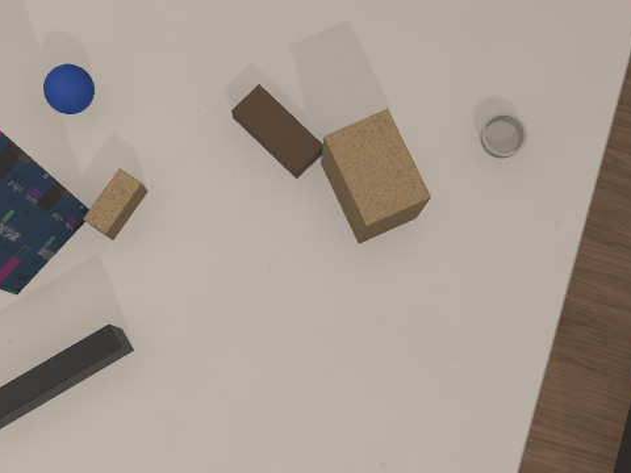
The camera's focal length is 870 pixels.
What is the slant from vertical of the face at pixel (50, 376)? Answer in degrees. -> Approx. 90°.
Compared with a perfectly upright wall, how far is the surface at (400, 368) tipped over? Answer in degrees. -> Approx. 90°.
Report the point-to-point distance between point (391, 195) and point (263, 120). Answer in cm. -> Approx. 14.2 cm.
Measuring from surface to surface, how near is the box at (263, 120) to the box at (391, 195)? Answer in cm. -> Approx. 0.5 cm.
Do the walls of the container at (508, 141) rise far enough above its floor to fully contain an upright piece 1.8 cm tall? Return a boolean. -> False
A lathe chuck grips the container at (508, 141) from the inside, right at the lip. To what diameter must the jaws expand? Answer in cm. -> Approx. 3.4 cm.
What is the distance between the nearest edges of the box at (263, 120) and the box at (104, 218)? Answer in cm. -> Approx. 9.8 cm.
